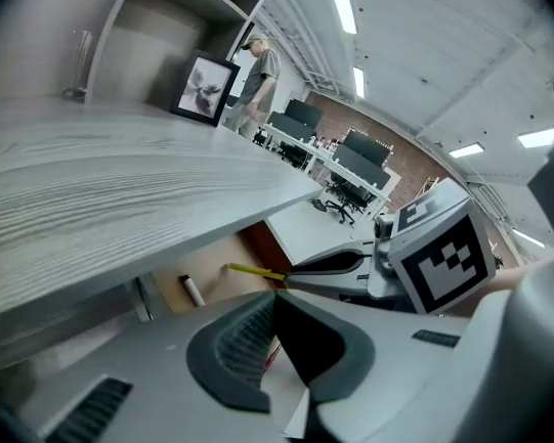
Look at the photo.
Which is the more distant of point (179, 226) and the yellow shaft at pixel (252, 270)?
The yellow shaft at pixel (252, 270) is more distant.
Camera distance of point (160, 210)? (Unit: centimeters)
Approximately 6.2cm.
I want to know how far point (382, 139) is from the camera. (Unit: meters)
Looks like 3.563m.
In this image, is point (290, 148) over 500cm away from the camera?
No
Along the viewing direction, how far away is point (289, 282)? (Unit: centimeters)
Roughly 17.5cm from the viewpoint.
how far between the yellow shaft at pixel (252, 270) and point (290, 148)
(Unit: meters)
approx 2.907m
